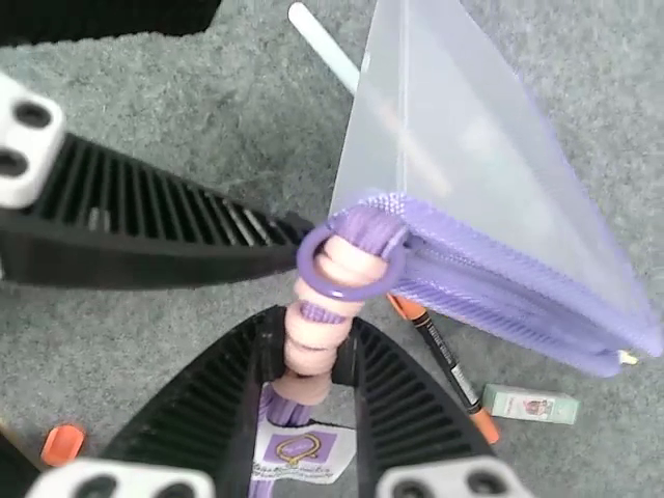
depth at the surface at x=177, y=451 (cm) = 8.0
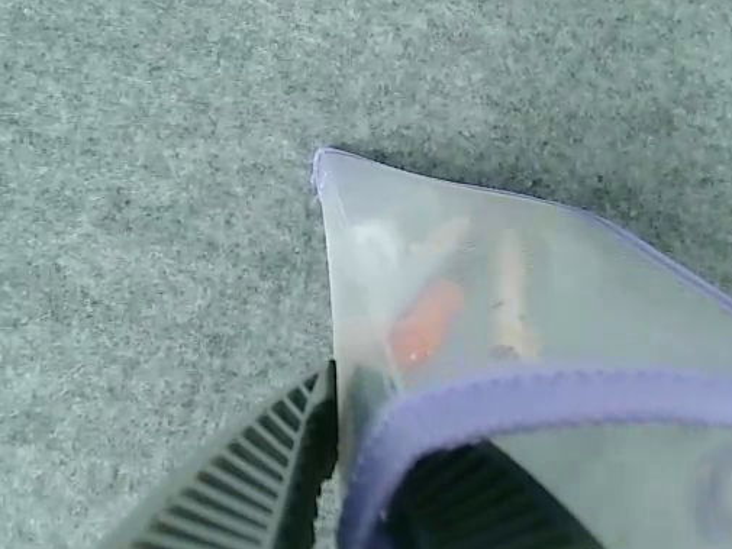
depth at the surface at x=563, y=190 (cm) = 29.2
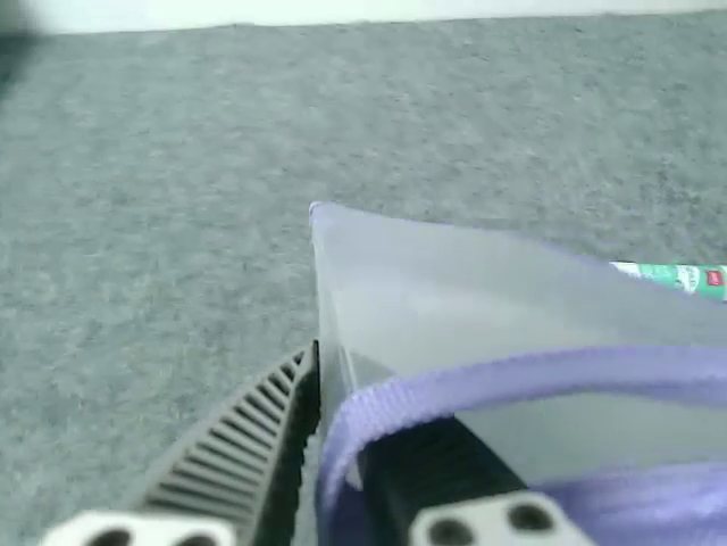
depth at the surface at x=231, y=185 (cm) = 34.7
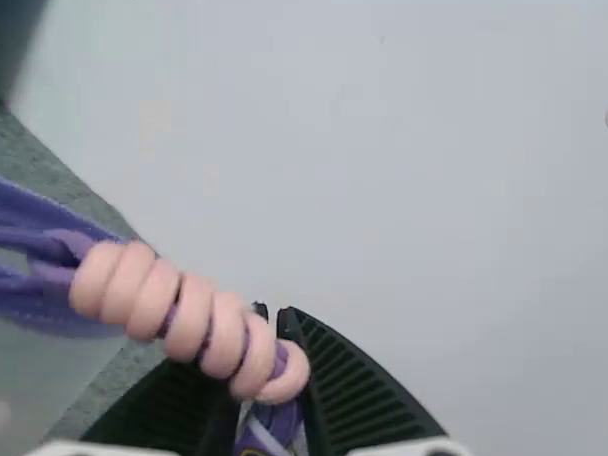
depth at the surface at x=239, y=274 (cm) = 43.6
